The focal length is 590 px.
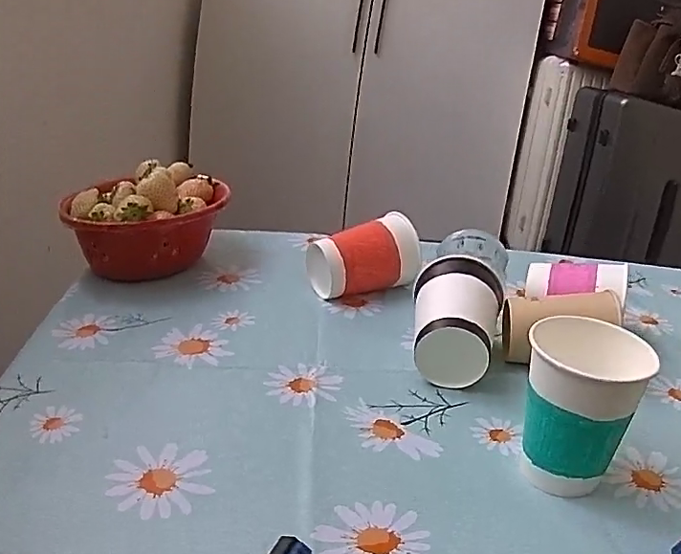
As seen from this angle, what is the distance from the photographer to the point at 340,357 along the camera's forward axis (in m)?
0.461

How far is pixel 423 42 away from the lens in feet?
5.499

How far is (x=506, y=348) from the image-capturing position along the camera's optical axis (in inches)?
18.16

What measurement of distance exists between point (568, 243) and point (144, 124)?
116.1 centimetres

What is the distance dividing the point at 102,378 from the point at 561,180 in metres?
1.385

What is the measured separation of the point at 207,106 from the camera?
69.30 inches

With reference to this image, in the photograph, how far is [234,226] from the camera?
190.8cm

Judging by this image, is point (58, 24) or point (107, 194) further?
point (58, 24)

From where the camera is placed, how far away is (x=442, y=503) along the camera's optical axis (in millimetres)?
309

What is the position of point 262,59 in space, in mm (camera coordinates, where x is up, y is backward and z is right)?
(655, -1702, -261)

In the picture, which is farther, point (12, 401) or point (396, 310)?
point (396, 310)

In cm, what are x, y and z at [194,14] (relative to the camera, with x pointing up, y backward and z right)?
(81.6, -168.1, -48.9)

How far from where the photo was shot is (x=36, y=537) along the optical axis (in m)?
0.272

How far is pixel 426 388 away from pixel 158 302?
0.883 feet

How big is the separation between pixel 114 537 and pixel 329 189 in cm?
163.3

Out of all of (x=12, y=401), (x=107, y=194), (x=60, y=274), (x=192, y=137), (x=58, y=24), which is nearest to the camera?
(x=12, y=401)

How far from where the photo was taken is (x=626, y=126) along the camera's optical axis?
125.2 cm
